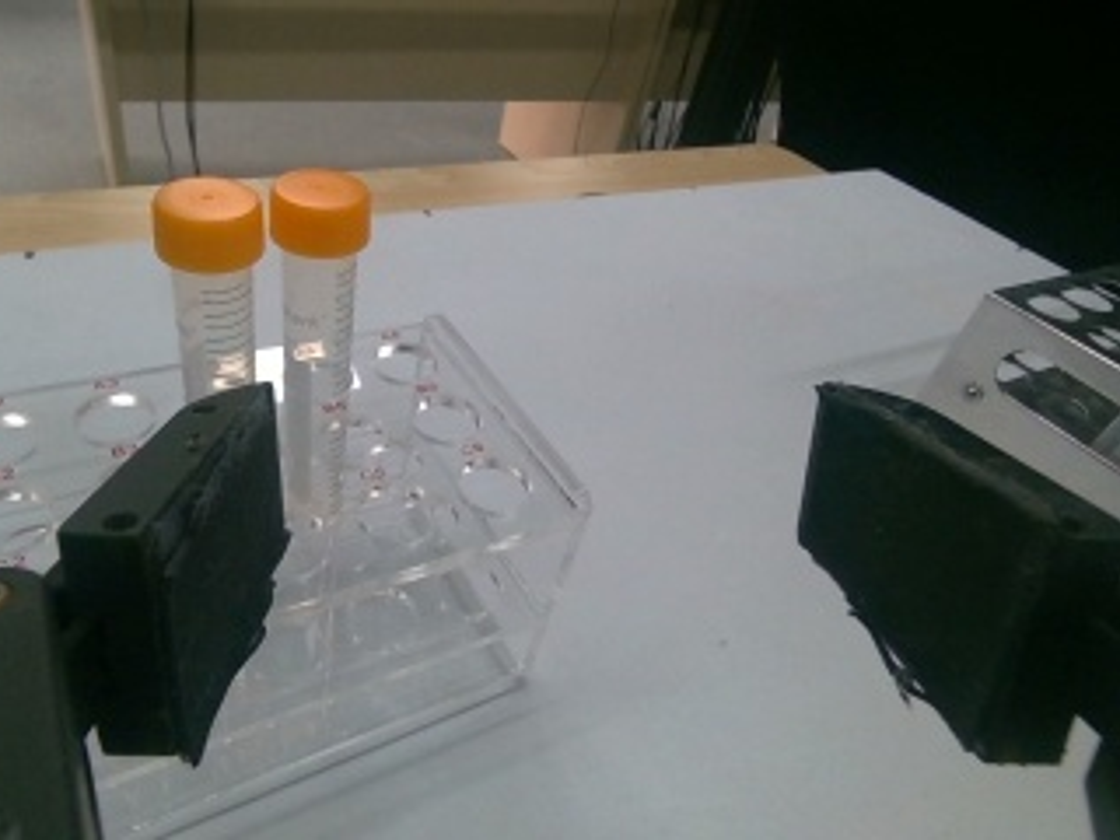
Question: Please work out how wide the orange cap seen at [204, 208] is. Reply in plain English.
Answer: Around 19 millimetres across.

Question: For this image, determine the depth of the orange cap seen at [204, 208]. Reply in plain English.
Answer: Estimated at 145 millimetres.

